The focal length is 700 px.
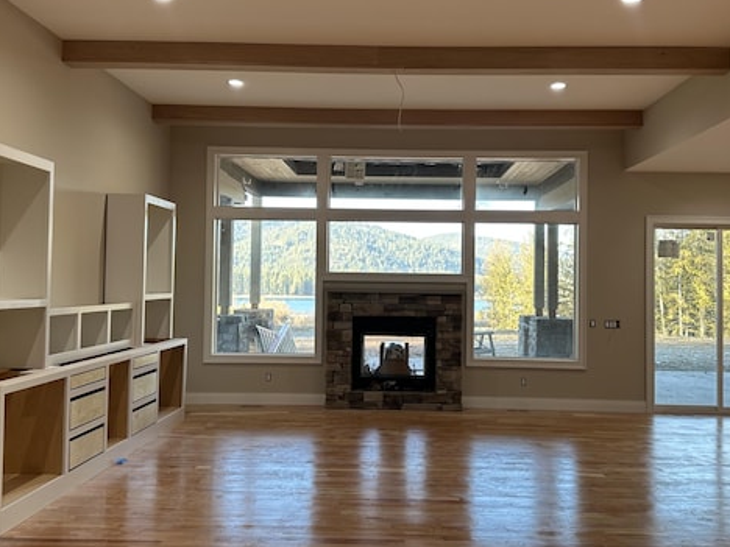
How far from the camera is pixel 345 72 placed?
214 inches

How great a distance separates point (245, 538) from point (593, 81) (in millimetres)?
4612

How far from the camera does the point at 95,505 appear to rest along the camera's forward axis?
4454 mm

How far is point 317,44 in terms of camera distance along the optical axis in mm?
5297

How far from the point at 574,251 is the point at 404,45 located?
369 cm

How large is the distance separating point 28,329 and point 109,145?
2.37 meters

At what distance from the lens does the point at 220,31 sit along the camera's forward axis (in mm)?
5104

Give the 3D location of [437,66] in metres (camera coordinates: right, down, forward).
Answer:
(0.56, -1.59, 5.28)

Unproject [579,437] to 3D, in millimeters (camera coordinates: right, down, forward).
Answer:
(1987, 1514, 6423)

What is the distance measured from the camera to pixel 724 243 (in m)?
7.80

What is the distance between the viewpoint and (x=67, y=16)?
4892 millimetres

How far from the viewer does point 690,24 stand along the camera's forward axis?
4587 mm

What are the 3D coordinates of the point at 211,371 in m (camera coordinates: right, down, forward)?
(-1.75, 1.12, 8.09)

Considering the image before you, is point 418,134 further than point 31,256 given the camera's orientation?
Yes

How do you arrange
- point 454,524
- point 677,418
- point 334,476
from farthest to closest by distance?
1. point 677,418
2. point 334,476
3. point 454,524

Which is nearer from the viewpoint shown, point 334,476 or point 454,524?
point 454,524

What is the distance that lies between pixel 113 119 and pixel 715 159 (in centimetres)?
588

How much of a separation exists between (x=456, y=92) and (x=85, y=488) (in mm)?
4542

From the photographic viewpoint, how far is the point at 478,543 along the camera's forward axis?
3783 millimetres

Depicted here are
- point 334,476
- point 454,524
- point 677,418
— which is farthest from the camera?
point 677,418

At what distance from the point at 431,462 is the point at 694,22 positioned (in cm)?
371

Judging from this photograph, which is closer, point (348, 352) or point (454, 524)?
point (454, 524)

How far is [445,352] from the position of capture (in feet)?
25.6
